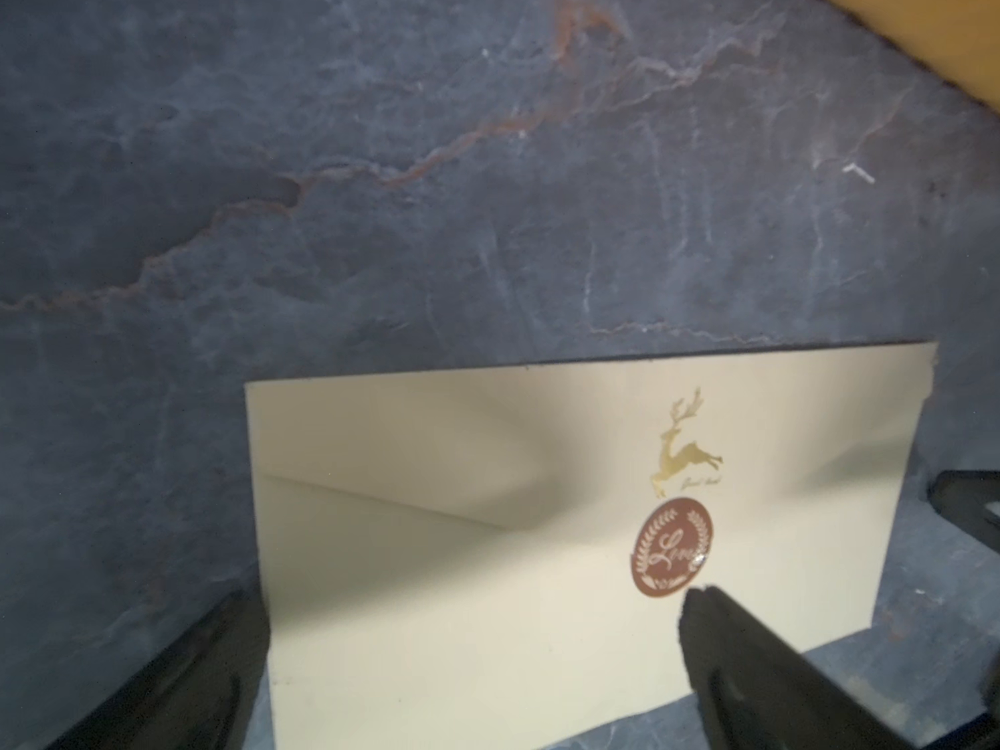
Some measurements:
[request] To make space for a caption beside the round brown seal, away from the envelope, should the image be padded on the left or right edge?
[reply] right
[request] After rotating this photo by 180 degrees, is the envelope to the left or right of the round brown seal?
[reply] right
